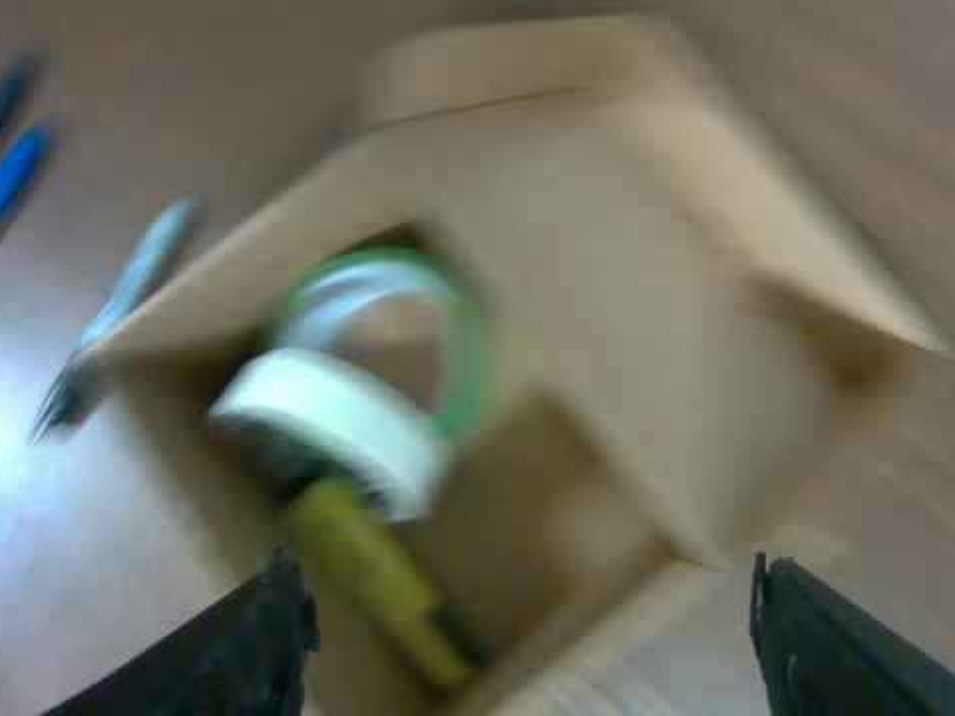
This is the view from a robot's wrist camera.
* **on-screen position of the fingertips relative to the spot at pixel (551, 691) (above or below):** above
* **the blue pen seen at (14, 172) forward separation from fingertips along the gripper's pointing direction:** 292 millimetres
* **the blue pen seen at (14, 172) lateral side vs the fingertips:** left
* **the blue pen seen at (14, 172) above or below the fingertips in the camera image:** above
